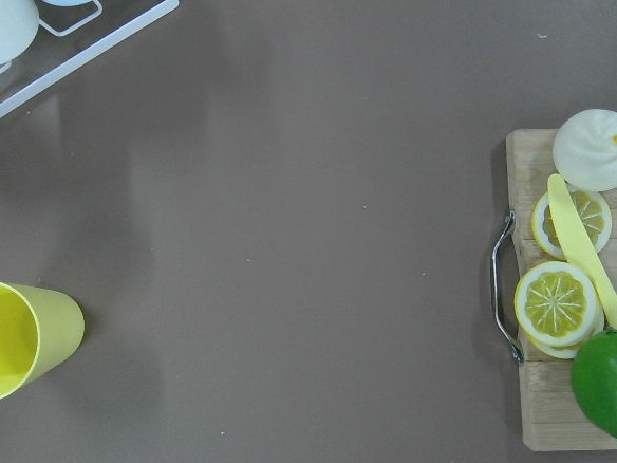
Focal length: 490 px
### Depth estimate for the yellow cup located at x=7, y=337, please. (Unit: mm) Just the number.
361

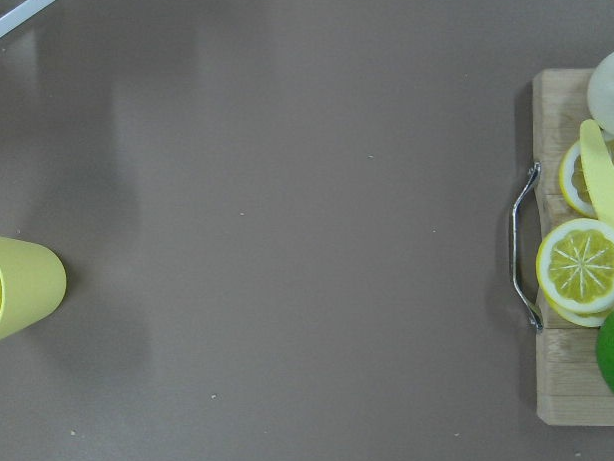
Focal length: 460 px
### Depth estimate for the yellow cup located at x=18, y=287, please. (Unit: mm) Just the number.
268

